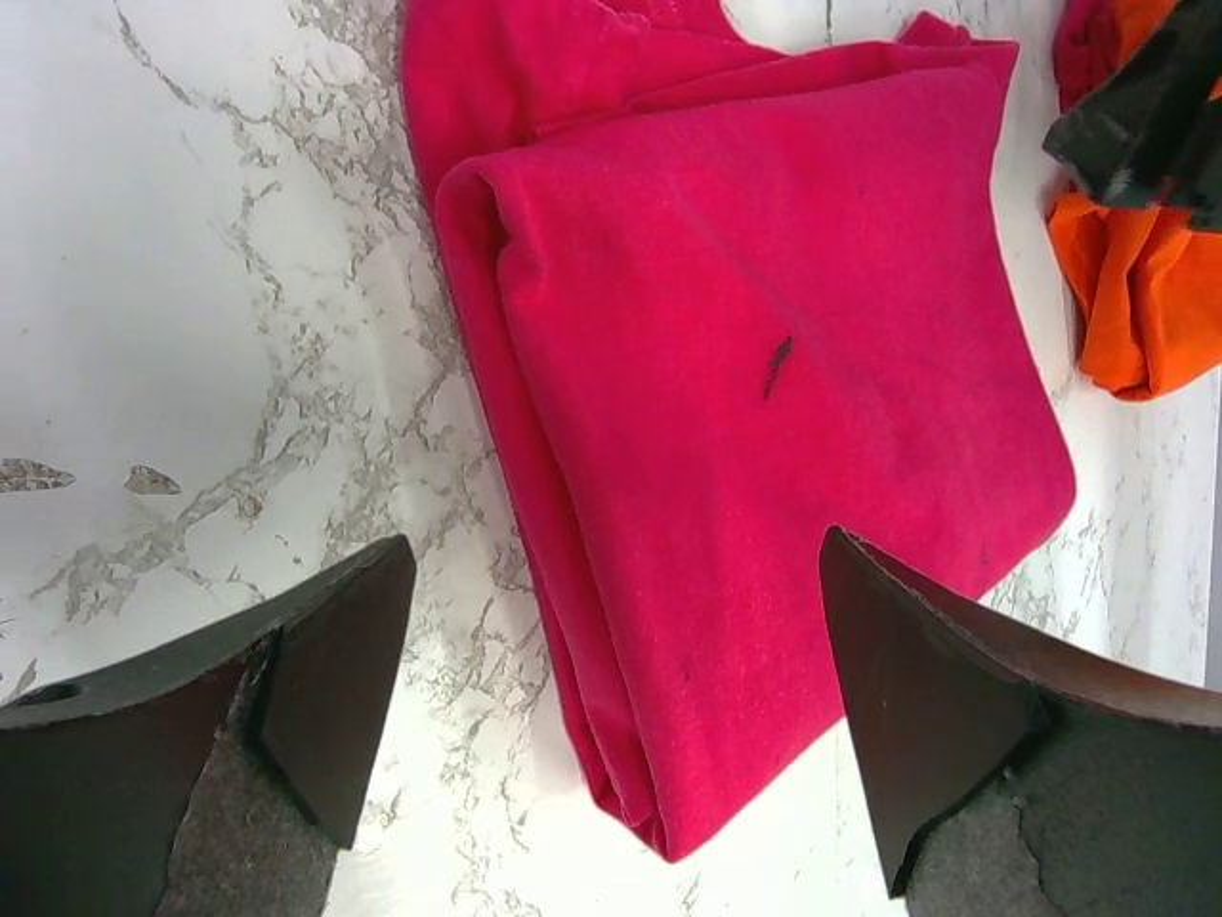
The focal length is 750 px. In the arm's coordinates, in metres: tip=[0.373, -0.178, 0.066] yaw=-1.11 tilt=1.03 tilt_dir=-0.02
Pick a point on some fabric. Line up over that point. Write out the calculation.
Fabric: pixel (722, 258)
Where the gripper would land: (522, 538)
Gap right in the picture ≈ 0.048 m
Gap up in the picture ≈ 0.069 m
Picture right, in the arm's axes = (cos(yaw), sin(yaw)) = (cos(-1.11), sin(-1.11)) = (0.445, -0.896)
Picture up, in the arm's axes = (-sin(yaw), cos(yaw)) = (0.896, 0.445)
Move = gap right × picture right + gap up × picture up = 0.048 × (0.445, -0.896) + 0.069 × (0.896, 0.445) = (0.083, -0.012) m
Goal = tip + move = (0.373, -0.178) + (0.083, -0.012) = (0.456, -0.190) m
Length of the move = √(0.083² + (-0.012)²) = 0.084 m
Lined up before moving (within 0.02 m)? 0.084 ≥ 0.02, so no
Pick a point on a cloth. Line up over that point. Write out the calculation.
Cloth: pixel (1142, 276)
Where the gripper would land: (522, 538)
Gap right in the picture ≈ 0.356 m
Gap up in the picture ≈ 0.109 m
Picture right, in the arm's axes = (cos(yaw), sin(yaw)) = (cos(-1.11), sin(-1.11)) = (0.445, -0.896)
Picture up, in the arm's axes = (-sin(yaw), cos(yaw)) = (0.896, 0.445)
Move = gap right × picture right + gap up × picture up = 0.356 × (0.445, -0.896) + 0.109 × (0.896, 0.445) = (0.256, -0.270) m
Goal = tip + move = (0.373, -0.178) + (0.256, -0.270) = (0.629, -0.448) m
Length of the move = √(0.256² + (-0.270)²) = 0.372 m
Lined up before moving (within 0.02 m)? 0.372 ≥ 0.02, so no
